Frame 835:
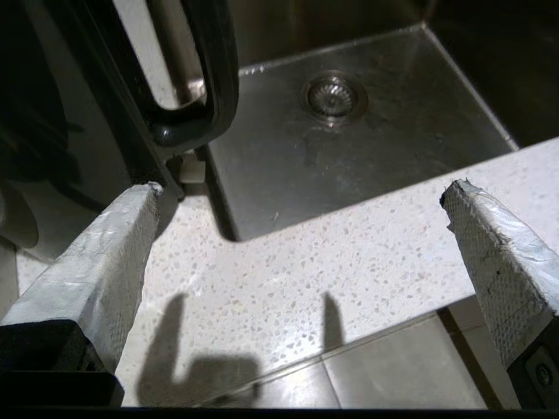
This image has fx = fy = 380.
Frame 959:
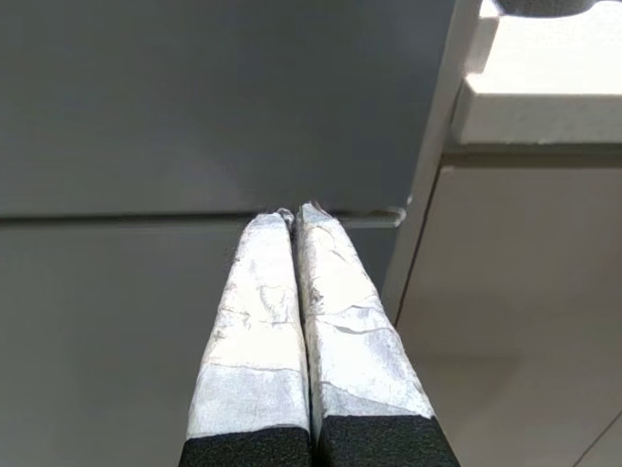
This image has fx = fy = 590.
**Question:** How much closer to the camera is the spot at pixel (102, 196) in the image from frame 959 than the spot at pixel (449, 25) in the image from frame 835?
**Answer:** 32.2 centimetres

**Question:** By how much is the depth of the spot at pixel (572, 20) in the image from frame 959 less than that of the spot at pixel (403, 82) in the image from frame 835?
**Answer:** 16.0 centimetres

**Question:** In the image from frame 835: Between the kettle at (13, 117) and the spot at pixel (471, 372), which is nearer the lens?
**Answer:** The kettle at (13, 117)

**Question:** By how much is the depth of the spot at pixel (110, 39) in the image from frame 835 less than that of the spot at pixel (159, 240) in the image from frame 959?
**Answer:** 21.3 centimetres

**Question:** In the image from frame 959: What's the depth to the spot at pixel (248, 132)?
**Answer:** 33.5 centimetres

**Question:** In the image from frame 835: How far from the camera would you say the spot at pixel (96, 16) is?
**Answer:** 16.0 centimetres

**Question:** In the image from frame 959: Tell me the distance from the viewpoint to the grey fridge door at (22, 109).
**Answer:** 30.7 centimetres

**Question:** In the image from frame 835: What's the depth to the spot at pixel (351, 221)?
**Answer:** 30.5 centimetres

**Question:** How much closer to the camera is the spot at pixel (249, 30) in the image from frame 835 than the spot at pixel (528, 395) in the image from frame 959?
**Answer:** 13.6 centimetres

